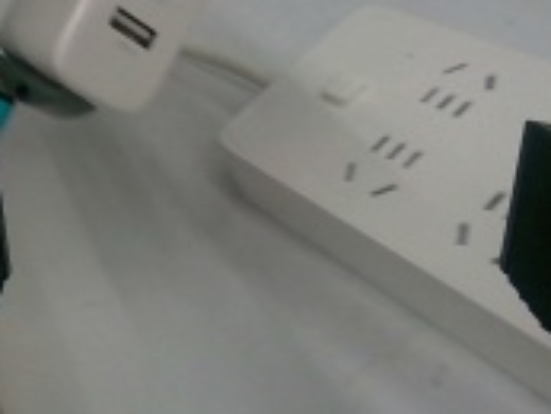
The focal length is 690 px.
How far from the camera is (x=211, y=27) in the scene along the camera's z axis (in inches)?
13.73

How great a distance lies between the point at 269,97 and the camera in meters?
0.259

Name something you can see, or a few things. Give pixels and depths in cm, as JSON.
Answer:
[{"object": "strip", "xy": [482, 189], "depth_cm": 21.1}]

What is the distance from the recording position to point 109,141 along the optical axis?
315mm

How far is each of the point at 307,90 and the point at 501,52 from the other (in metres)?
0.067

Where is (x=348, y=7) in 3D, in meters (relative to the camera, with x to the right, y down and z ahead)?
(0.033, -0.093, 0.329)

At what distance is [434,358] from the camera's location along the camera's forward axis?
0.213m

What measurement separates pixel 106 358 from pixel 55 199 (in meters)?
0.090

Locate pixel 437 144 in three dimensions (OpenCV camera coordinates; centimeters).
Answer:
(5.0, -2.0, 22.5)

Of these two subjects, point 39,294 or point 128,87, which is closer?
point 128,87

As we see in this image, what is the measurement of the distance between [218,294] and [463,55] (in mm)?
119

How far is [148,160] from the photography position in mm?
300

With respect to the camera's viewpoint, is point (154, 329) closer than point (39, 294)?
Yes

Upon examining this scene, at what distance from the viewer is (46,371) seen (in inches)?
9.63

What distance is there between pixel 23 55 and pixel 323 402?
0.433 ft

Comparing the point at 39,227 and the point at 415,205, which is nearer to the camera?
the point at 415,205

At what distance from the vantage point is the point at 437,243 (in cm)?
20.3

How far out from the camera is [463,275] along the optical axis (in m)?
0.195
